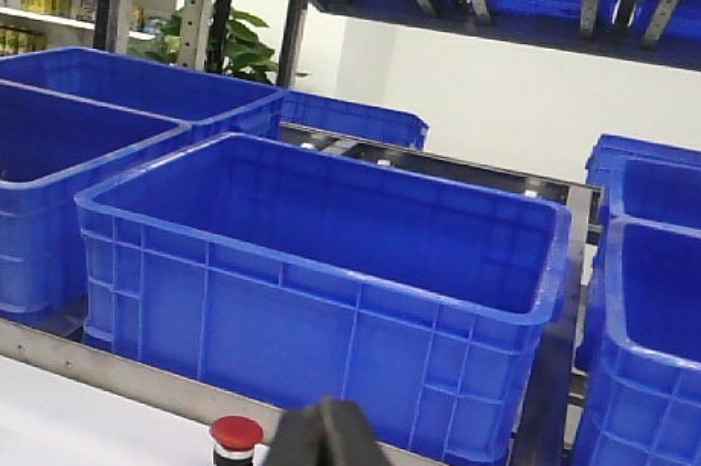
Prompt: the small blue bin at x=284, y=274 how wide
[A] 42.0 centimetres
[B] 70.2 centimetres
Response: A

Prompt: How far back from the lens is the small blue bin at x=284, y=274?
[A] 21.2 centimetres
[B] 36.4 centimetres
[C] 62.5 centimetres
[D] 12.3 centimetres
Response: C

